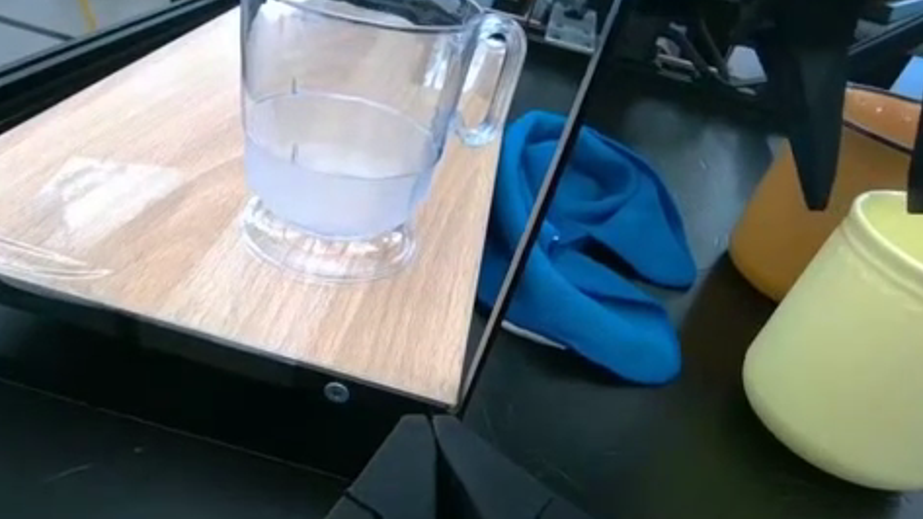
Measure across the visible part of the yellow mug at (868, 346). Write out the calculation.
True span ≈ 10.9 cm
Edge pixels: (868, 194), (868, 484)
Span in pixels = 484 - 194 = 290 px
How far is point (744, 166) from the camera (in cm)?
49.1
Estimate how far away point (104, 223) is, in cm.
21.6
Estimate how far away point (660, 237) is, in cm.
35.2
